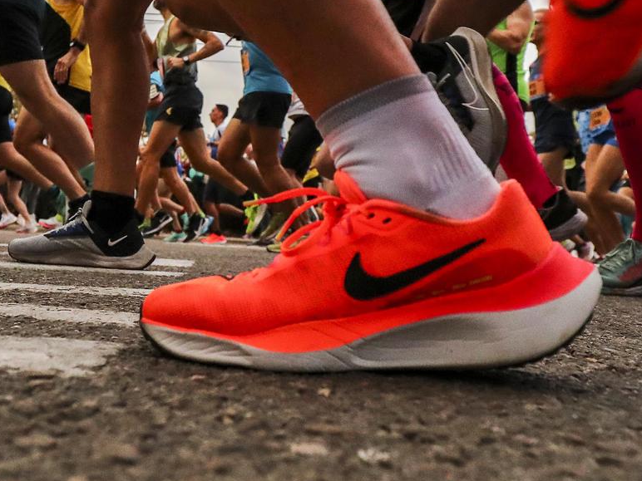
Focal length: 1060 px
The camera sees the black running shoe at (86, 245) at a depth of 67 inches.
The camera sees the orange nike running shoe at (385, 292) at a depth of 31 inches.
The camera sees point (119, 44) at a depth of 67 inches.
The camera sees point (310, 303) at a depth of 32 inches.
